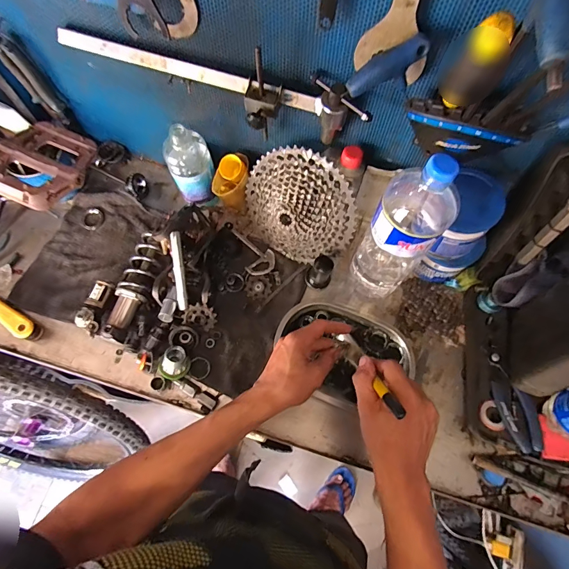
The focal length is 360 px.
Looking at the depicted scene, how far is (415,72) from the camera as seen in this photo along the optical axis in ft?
1.336

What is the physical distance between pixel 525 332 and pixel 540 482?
0.213m

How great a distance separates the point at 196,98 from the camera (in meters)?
0.546

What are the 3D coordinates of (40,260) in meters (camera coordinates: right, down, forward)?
(-0.442, -0.044, 0.662)

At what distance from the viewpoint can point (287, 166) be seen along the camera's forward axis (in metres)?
0.563

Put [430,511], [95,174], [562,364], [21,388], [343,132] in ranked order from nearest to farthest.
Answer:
[430,511]
[562,364]
[343,132]
[95,174]
[21,388]

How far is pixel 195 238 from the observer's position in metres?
0.638

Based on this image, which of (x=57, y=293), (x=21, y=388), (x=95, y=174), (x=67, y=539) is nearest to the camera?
(x=67, y=539)

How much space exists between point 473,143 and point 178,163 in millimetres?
429

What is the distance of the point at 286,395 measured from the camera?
42.8 centimetres

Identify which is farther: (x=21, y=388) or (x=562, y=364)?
(x=21, y=388)

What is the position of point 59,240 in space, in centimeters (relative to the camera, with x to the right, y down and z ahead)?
(-41.5, -8.1, 67.2)

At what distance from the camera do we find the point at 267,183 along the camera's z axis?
591mm

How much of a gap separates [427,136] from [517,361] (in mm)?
343

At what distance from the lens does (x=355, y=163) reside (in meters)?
0.530

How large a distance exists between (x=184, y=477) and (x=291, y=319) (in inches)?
11.52

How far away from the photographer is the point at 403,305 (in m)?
0.639

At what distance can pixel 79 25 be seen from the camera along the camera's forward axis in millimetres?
494

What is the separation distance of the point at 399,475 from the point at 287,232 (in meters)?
0.383

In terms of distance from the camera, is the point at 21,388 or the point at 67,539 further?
the point at 21,388

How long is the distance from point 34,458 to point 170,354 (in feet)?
3.464

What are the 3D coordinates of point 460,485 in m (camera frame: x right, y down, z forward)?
(0.259, 0.296, 0.537)

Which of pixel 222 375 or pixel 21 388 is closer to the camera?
pixel 222 375
